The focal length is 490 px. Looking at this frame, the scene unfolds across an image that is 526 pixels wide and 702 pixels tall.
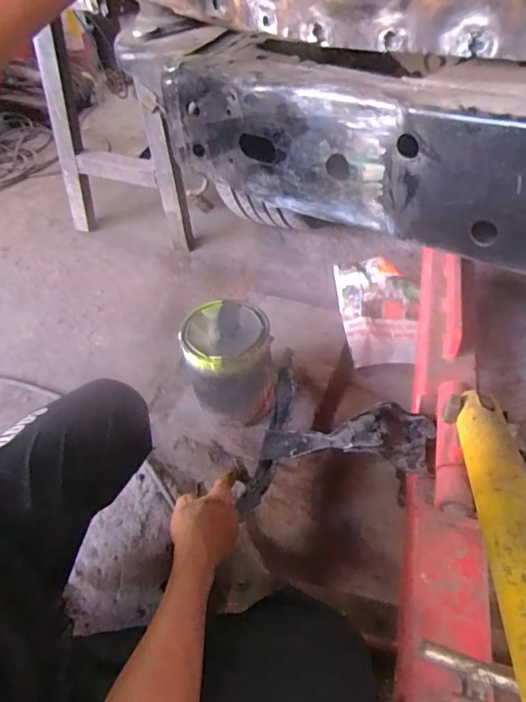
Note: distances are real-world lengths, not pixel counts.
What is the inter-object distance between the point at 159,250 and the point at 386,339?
70.0 cm

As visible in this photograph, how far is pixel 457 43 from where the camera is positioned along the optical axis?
324 millimetres

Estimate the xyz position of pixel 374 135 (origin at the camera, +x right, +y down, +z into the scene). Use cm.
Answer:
(8.5, -16.5, 37.6)

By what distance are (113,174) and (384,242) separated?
2.454ft

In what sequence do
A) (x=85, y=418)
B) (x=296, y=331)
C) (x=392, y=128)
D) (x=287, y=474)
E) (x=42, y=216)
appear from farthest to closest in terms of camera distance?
(x=42, y=216), (x=296, y=331), (x=287, y=474), (x=85, y=418), (x=392, y=128)

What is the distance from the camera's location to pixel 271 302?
1.238 metres

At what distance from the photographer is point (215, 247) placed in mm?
1407

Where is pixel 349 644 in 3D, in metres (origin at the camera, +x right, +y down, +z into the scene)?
(0.085, 0.286, 0.479)

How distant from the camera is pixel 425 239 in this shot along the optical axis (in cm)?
39.8

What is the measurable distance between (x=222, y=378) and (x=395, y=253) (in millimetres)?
712

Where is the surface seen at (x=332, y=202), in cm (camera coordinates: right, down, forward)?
(6.2, -13.3, 43.7)

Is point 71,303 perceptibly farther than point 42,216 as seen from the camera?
No

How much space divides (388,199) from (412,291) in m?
0.750

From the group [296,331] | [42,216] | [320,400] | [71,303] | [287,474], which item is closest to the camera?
[287,474]

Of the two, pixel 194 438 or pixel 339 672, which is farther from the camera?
pixel 194 438

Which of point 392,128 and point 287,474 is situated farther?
point 287,474

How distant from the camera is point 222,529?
1.894ft

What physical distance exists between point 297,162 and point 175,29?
9.94 inches

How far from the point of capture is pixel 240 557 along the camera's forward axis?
2.801 feet

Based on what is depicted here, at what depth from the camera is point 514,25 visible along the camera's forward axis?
30.3 cm

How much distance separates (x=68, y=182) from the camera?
52.65 inches

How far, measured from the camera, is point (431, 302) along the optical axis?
96.4 centimetres

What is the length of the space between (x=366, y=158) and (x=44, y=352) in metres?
1.011
